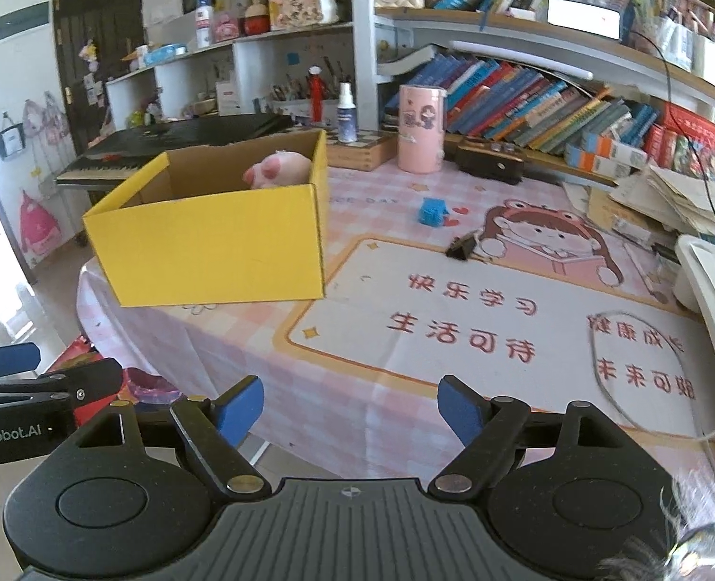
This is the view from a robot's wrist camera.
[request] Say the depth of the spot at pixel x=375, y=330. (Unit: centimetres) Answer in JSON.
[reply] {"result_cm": 30.1}
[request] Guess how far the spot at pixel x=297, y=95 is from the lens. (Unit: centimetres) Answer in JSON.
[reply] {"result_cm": 86.9}
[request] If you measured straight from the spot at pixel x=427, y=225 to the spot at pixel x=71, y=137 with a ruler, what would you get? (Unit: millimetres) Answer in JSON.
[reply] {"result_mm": 2573}
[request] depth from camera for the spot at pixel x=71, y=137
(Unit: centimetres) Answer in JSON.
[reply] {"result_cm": 166.6}
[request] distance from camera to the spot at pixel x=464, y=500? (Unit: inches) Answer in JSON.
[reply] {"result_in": 2.1}
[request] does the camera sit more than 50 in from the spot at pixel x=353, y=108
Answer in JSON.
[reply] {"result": false}
